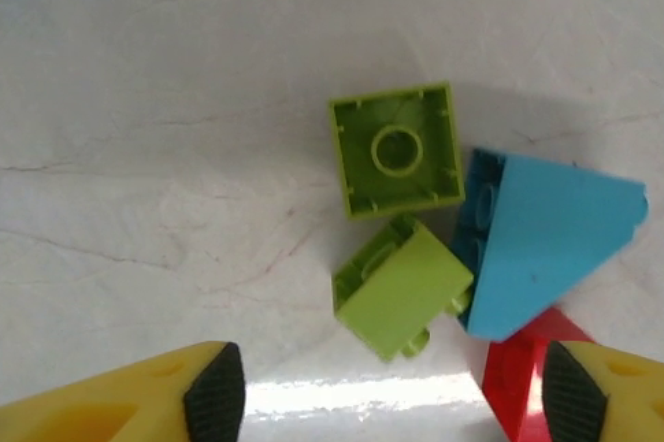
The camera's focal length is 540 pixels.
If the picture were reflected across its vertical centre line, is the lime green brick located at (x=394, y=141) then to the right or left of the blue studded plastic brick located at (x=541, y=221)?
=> right
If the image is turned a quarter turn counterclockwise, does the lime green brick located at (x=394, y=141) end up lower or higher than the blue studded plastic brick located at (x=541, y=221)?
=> lower
